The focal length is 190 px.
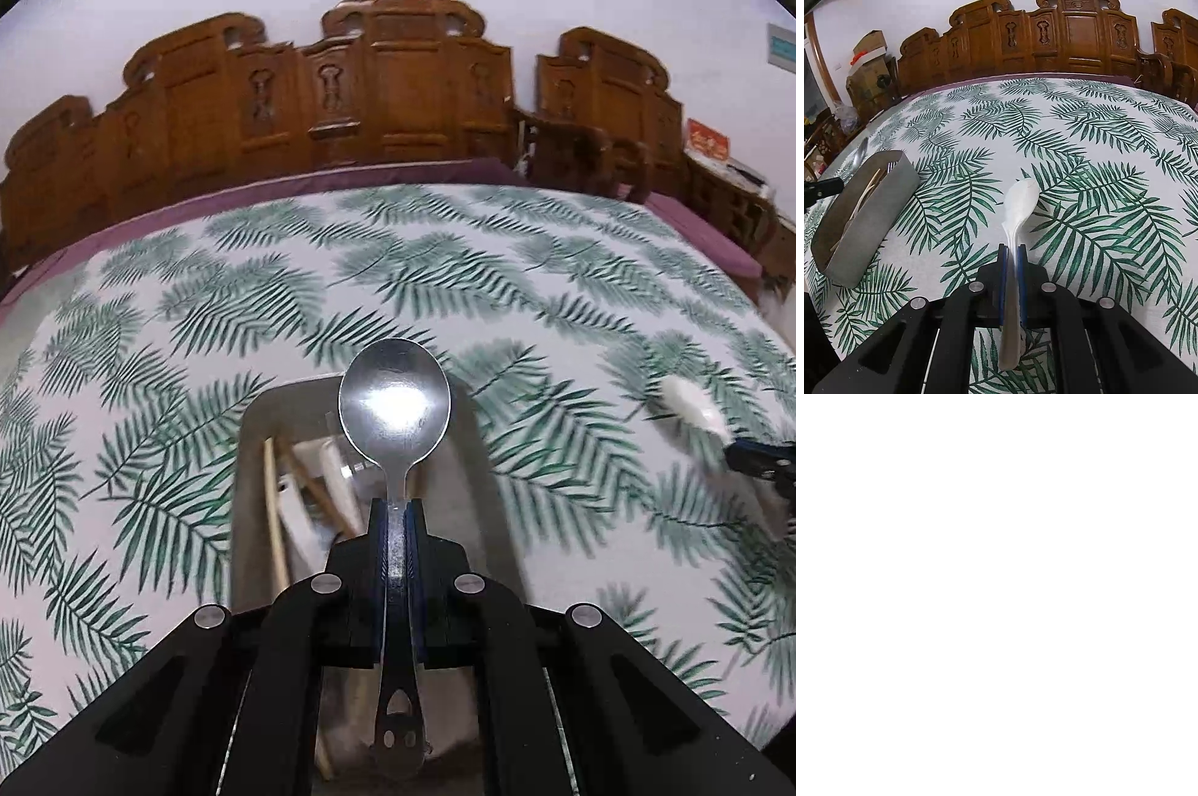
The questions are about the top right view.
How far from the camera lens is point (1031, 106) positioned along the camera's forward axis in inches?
14.10

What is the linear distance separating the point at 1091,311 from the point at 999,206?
0.150 m

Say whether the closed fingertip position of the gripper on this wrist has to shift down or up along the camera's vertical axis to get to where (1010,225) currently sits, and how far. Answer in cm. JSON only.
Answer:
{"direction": "up", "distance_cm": 2.1}

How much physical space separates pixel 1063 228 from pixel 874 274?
0.228 meters

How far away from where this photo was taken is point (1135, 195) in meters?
0.169

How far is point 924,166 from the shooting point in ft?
0.969

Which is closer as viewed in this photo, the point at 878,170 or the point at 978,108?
the point at 878,170

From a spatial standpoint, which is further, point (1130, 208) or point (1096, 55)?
point (1096, 55)

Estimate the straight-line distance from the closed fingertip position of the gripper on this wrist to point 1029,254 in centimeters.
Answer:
3.7

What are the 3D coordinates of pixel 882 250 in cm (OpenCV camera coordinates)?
(-15.6, 6.7, 19.9)

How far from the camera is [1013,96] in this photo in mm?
421

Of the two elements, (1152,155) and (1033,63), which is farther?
(1033,63)

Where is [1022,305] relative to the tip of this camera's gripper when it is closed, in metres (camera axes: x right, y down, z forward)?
(0.000, 0.005, -0.057)

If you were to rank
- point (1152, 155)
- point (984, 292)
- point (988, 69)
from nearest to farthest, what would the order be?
point (984, 292) < point (1152, 155) < point (988, 69)

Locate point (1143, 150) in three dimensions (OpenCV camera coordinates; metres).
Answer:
(0.207, -0.071, 0.209)

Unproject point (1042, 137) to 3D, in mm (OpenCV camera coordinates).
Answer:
(63, -92, 272)

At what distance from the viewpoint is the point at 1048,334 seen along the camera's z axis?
110 mm

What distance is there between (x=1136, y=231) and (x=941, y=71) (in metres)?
1.718

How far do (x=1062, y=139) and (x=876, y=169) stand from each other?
0.326 m

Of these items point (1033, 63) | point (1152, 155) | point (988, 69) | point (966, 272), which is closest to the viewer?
point (966, 272)

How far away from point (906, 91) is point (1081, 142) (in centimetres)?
202.8

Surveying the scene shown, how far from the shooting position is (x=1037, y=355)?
10.0 centimetres

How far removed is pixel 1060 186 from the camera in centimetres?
20.1

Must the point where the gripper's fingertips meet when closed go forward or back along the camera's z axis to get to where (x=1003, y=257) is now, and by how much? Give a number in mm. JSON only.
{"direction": "back", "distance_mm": 24}

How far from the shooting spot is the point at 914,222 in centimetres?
21.6

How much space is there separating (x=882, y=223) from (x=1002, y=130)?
0.238 meters

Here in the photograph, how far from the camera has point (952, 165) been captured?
0.898ft
